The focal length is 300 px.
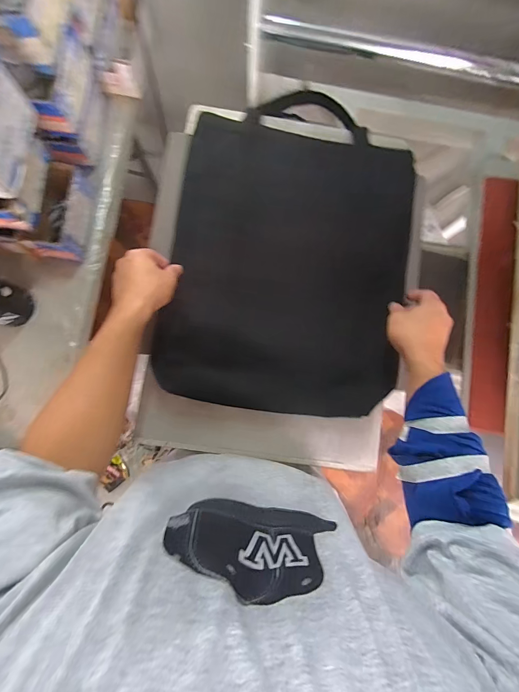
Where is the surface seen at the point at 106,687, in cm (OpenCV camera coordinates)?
(-7.2, 16.0, 14.2)

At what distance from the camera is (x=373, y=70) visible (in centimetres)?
73.9

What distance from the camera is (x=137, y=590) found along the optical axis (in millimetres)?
187

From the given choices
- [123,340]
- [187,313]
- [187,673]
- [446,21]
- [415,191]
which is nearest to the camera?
[187,673]

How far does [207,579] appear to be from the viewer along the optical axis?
0.674 feet

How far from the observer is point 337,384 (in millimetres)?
492

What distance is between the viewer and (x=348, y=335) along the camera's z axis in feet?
1.595

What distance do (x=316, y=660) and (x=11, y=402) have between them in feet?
2.210

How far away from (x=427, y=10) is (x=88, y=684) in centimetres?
114.7

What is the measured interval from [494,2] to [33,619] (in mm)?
1122

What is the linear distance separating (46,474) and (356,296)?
45.0 cm

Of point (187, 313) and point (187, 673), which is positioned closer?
point (187, 673)

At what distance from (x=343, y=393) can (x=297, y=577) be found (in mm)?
301

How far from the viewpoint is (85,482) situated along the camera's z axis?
1.016ft

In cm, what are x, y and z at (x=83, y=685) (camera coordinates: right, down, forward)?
(-8.2, 15.8, 14.2)

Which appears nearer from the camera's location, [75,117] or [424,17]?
[75,117]

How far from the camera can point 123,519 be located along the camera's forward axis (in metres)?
0.260

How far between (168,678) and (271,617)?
66mm

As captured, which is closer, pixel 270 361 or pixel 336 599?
pixel 336 599

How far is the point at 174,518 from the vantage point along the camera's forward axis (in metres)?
0.274

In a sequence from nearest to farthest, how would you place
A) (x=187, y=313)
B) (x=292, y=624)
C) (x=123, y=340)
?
(x=292, y=624)
(x=123, y=340)
(x=187, y=313)

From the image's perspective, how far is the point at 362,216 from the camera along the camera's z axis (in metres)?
0.488

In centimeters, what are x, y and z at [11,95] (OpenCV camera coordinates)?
(-35.8, -36.2, 44.0)
